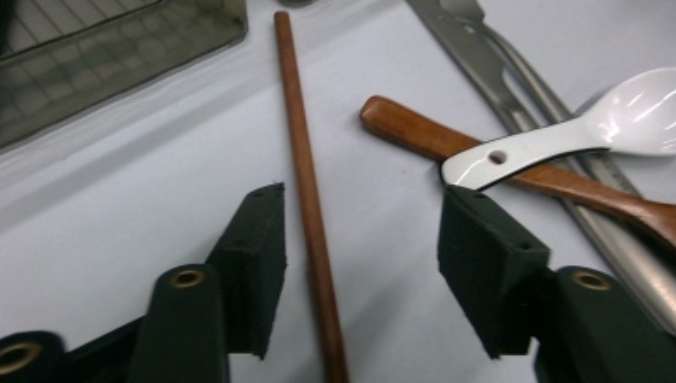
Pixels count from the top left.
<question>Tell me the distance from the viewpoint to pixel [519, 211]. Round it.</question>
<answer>About 14 cm.</answer>
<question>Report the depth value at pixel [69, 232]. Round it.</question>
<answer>About 12 cm.</answer>
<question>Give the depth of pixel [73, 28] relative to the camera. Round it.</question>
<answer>About 17 cm.</answer>
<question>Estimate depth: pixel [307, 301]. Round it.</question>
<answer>About 12 cm.</answer>
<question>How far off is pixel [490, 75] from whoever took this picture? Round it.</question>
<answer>About 18 cm.</answer>
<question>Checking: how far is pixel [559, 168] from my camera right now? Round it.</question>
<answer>About 14 cm.</answer>
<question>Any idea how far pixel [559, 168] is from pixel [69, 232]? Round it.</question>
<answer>About 18 cm.</answer>
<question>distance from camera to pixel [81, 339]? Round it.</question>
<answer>About 11 cm.</answer>
